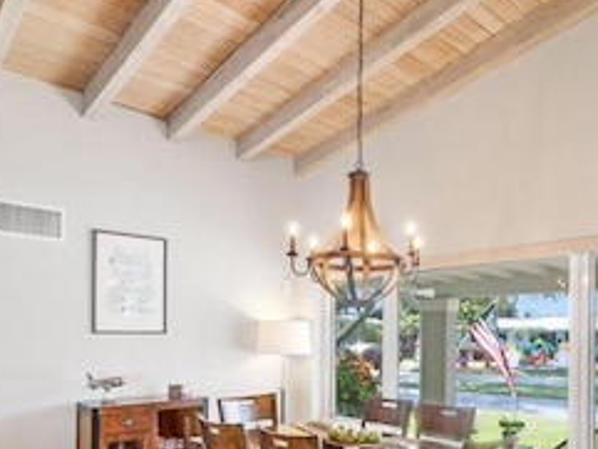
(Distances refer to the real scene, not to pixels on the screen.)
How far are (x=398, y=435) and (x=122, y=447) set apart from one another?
2.06 m

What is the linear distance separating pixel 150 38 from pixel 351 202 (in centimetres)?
161

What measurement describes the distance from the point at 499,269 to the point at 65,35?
3.12 meters

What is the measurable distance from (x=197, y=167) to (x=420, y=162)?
6.27 feet

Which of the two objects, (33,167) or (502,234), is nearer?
(502,234)

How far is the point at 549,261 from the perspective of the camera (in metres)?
3.59

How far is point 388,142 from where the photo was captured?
15.8 feet

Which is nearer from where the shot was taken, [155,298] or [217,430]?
[217,430]

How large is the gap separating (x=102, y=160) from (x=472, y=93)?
277 centimetres

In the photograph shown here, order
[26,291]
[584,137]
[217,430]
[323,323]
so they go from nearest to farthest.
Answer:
[217,430] < [584,137] < [26,291] < [323,323]

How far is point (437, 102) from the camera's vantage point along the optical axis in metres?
4.42

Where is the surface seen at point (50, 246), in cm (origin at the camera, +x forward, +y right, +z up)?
(458, -166, -23)

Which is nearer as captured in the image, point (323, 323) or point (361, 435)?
point (361, 435)

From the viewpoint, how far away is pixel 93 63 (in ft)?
14.8

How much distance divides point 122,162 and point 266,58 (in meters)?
1.65

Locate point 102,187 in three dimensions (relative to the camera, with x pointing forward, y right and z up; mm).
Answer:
(4849, -1370, 200)

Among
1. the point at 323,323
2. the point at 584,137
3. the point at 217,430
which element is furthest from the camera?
the point at 323,323

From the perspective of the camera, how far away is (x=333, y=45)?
164 inches

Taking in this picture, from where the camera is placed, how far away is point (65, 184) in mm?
4707

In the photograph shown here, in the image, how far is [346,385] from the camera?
5151 millimetres

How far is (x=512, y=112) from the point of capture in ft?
12.7

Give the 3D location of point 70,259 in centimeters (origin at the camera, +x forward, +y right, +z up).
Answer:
(464, -156, -32)

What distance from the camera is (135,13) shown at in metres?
3.95
